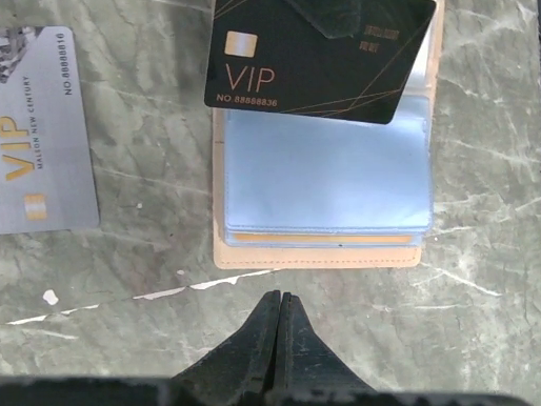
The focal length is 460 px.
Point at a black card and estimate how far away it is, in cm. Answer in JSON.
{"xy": [315, 54], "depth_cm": 17.6}
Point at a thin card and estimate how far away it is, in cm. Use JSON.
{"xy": [7, 68], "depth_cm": 19.0}
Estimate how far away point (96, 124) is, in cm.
20.0
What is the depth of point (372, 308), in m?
0.239
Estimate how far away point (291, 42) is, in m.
0.171
